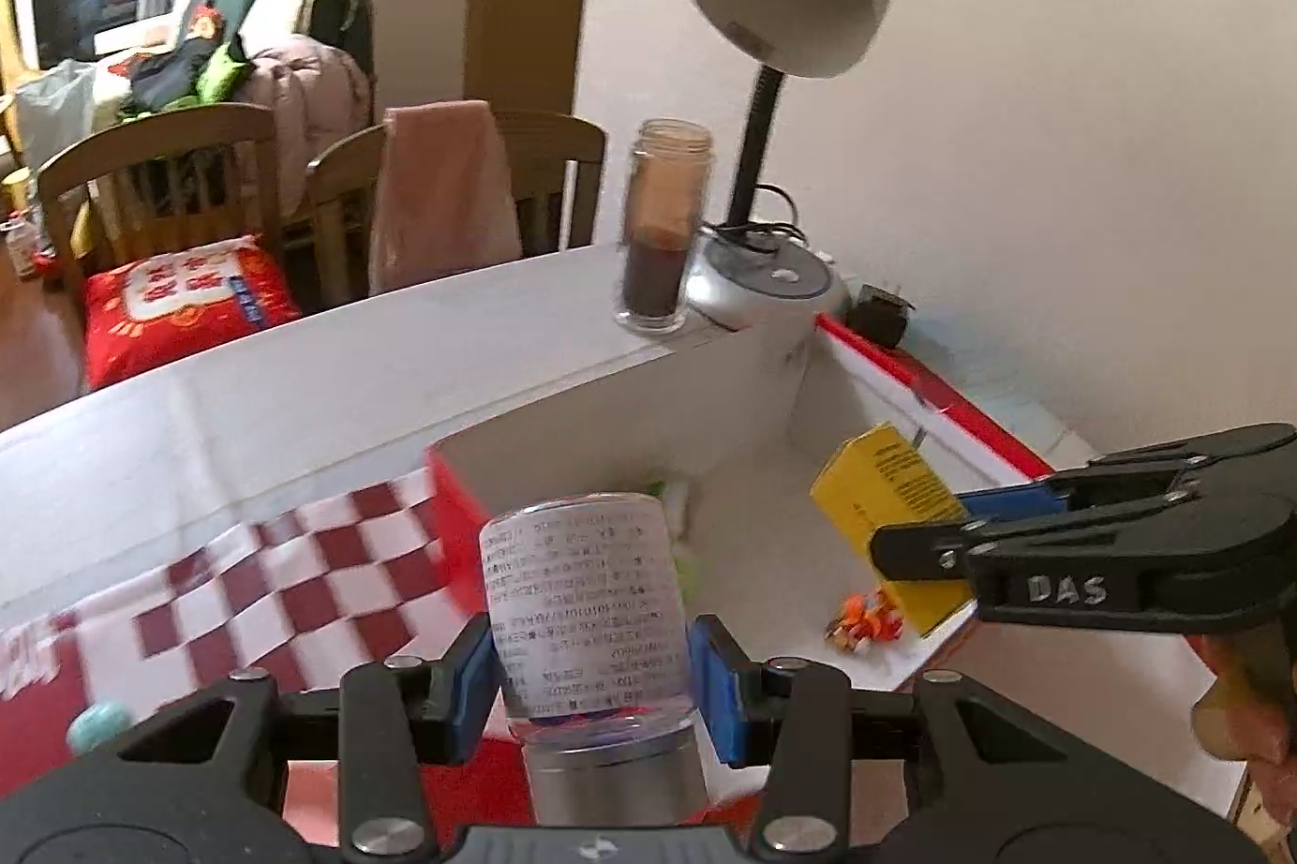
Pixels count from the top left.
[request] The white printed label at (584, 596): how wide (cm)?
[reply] 3.7
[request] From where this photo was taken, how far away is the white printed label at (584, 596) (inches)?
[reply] 5.1
